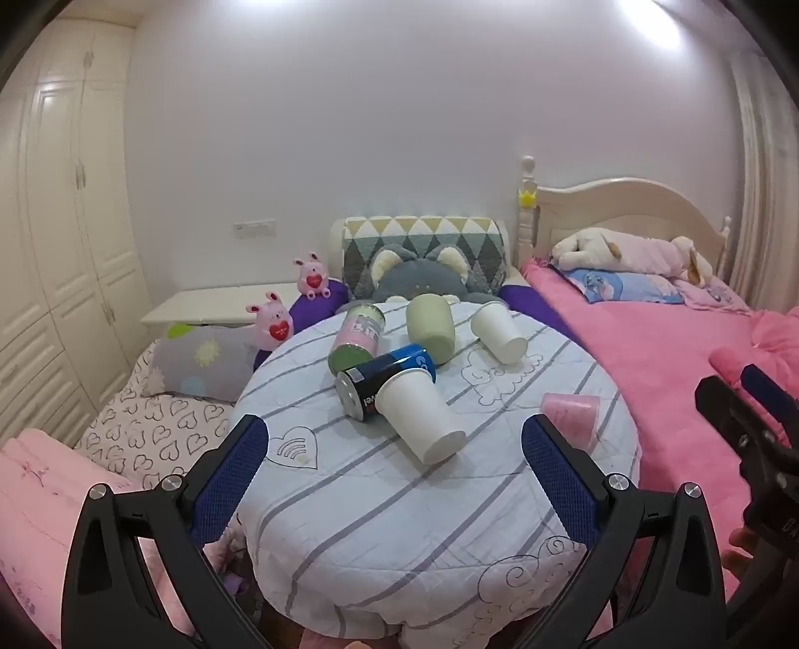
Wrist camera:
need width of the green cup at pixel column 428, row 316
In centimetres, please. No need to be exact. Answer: 7
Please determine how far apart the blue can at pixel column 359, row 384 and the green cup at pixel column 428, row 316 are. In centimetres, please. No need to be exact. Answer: 18
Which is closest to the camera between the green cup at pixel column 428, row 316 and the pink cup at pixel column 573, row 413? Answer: pink cup
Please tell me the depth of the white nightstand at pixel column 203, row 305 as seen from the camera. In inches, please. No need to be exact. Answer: 53
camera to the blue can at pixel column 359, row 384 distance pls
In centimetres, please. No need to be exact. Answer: 33
